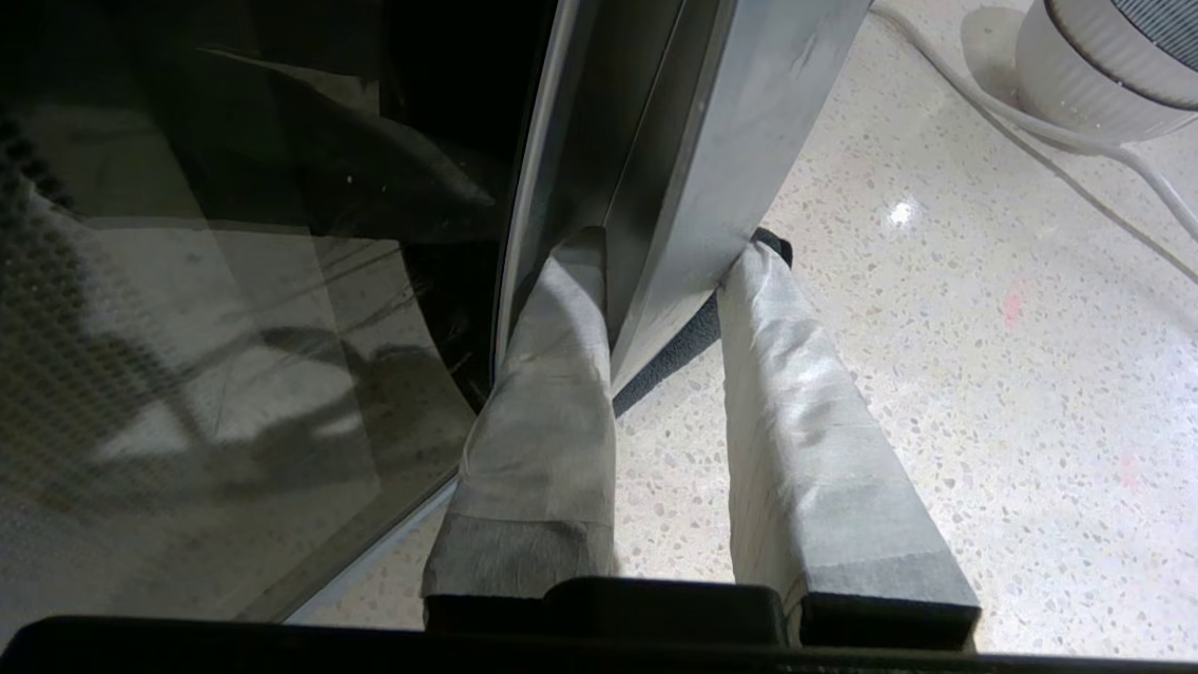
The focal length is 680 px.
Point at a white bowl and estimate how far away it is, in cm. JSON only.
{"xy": [1073, 95], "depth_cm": 35.8}
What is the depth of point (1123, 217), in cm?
38.0
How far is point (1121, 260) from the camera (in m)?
0.366
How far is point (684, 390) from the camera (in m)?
0.273
